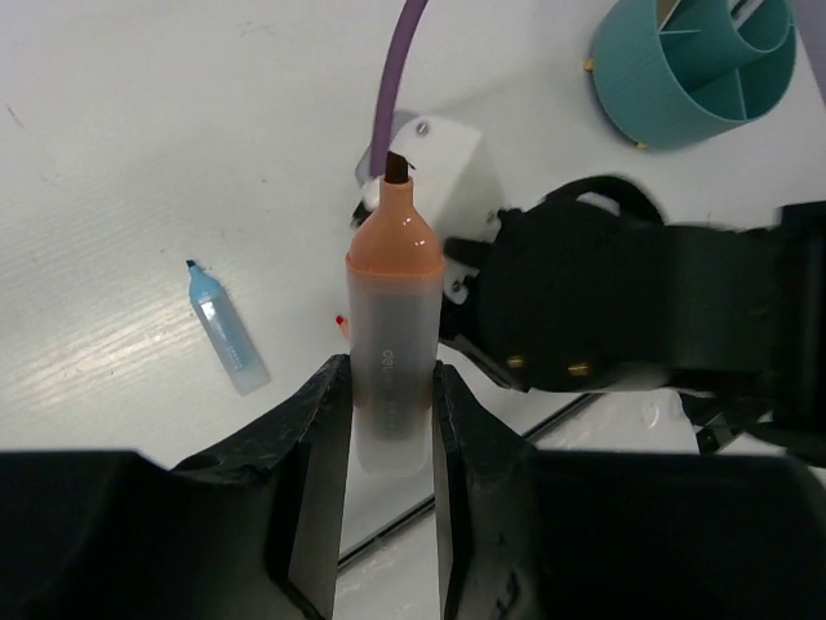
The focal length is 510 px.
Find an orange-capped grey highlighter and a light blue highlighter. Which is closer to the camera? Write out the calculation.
Orange-capped grey highlighter: at (394, 257), depth: about 11.6 cm
Light blue highlighter: at (227, 335), depth: about 36.0 cm
Compare the depths: 11.6 < 36.0
Closer to the camera: orange-capped grey highlighter
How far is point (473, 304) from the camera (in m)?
0.178
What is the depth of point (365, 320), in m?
0.125
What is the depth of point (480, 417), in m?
0.097
